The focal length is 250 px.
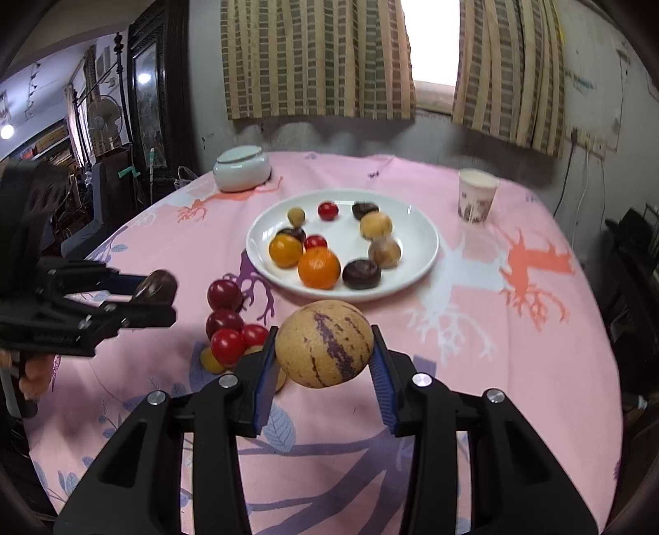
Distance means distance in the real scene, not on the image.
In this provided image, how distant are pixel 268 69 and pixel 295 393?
1234 mm

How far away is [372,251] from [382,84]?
799 mm

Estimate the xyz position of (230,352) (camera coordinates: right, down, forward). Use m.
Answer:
(-0.079, 0.069, 0.191)

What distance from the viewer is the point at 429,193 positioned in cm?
45.5

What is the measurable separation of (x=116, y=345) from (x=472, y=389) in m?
0.39

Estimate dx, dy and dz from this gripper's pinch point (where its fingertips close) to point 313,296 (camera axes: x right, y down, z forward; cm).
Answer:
(-1.4, -1.0, 11.7)

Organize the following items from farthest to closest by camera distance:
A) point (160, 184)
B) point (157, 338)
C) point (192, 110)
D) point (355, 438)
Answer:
point (160, 184) > point (192, 110) > point (157, 338) > point (355, 438)

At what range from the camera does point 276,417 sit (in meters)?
0.18

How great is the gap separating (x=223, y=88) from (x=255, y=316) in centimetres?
139.7

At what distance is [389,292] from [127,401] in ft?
0.97

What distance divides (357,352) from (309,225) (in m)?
0.32

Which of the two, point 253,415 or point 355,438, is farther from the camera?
point 355,438

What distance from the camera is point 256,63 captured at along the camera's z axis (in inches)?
32.47

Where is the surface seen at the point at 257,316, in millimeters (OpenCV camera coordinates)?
(-74, 51, 260)

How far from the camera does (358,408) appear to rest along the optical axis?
183mm

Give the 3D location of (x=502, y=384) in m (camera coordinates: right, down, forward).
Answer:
(0.162, 0.106, 0.174)

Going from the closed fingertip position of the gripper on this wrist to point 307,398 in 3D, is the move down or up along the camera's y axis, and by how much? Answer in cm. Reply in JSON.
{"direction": "down", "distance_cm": 7.2}

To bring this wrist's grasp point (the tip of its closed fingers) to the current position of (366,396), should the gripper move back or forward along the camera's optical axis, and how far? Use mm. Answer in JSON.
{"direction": "forward", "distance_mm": 61}

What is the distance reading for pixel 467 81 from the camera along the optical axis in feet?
1.94

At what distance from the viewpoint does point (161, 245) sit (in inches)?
14.87

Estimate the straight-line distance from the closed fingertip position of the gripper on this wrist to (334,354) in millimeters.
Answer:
44

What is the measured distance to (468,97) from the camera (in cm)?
63.1

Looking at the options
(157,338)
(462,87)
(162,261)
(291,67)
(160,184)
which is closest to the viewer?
(157,338)

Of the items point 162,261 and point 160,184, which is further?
point 160,184

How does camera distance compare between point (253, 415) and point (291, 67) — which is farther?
point (291, 67)

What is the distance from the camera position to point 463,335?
0.22m

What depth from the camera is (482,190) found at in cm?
31.8
